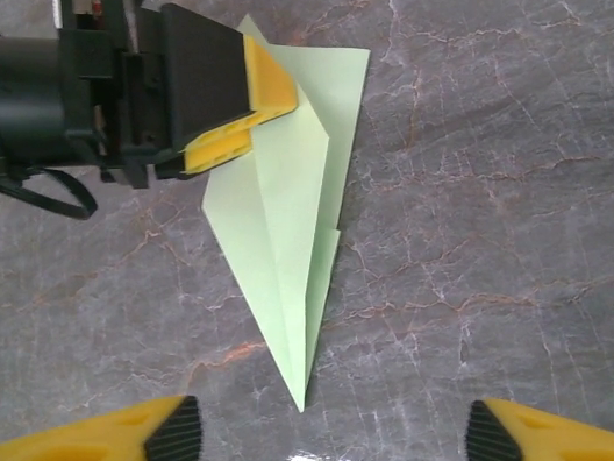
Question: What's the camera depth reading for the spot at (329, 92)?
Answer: ~25.1 centimetres.

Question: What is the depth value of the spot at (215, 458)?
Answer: ~24.9 centimetres.

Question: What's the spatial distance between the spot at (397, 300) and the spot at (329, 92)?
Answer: ~12.0 centimetres.

